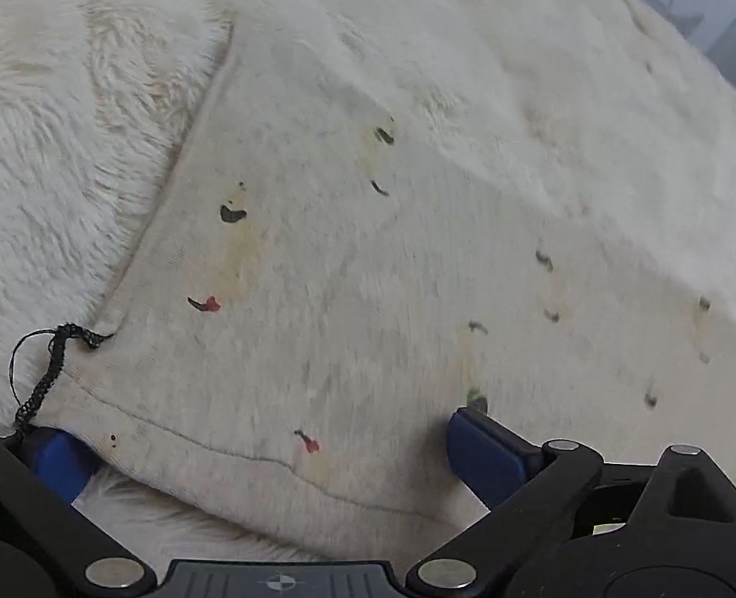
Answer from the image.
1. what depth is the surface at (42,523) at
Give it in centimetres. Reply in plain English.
Looking through the camera, the surface at (42,523) is about 6.2 cm away.
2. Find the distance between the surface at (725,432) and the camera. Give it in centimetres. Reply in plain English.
In camera coordinates, the surface at (725,432) has a depth of 24.3 cm.
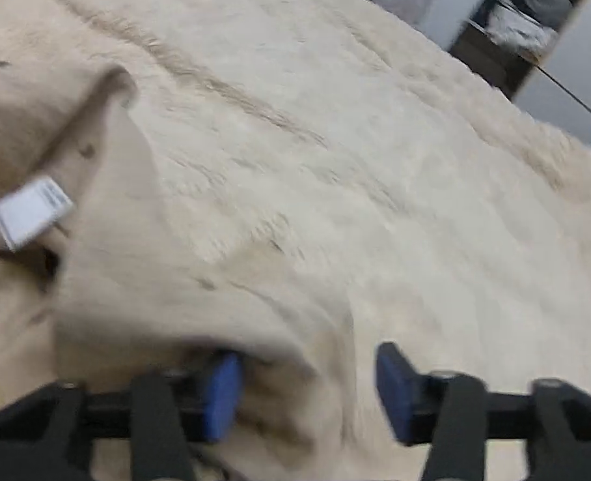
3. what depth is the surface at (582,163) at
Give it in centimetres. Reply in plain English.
Looking through the camera, the surface at (582,163) is about 99.6 cm away.
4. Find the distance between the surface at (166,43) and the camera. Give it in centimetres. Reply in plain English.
In camera coordinates, the surface at (166,43) has a depth of 45.9 cm.
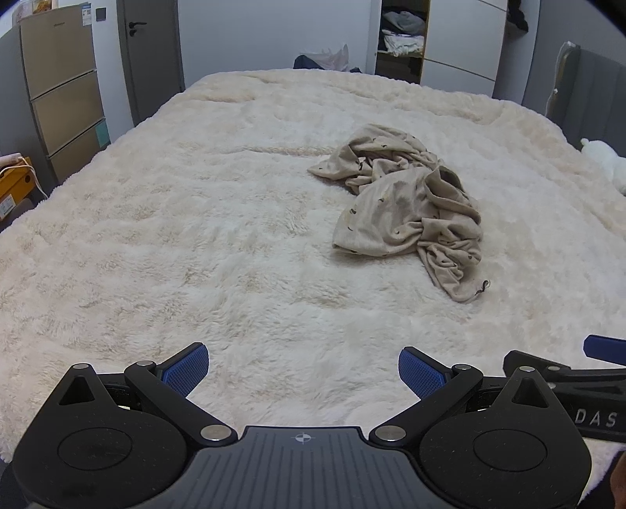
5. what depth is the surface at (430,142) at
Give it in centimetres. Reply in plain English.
Looking through the camera, the surface at (430,142) is about 73.3 cm away.
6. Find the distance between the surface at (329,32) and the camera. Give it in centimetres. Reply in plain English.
In camera coordinates, the surface at (329,32) has a depth of 170.8 cm.
